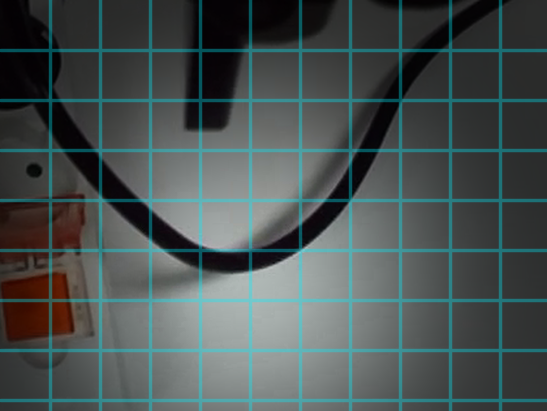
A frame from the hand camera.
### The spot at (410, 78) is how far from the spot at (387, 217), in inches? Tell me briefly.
Around 2.3 in, point to point.

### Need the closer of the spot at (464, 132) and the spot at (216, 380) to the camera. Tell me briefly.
Should be the spot at (216, 380).

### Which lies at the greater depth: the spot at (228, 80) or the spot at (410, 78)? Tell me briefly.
I'd go with the spot at (410, 78).

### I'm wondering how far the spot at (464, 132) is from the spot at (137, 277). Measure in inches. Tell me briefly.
It's about 5.9 in.

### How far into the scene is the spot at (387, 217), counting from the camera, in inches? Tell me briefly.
About 15.1 in from the camera.

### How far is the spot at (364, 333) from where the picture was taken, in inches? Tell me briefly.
Roughly 14.3 in.

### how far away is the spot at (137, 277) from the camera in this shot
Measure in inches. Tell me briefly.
Its depth is about 13.8 in.

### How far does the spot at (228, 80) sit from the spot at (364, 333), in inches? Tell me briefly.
9.3 in or so.

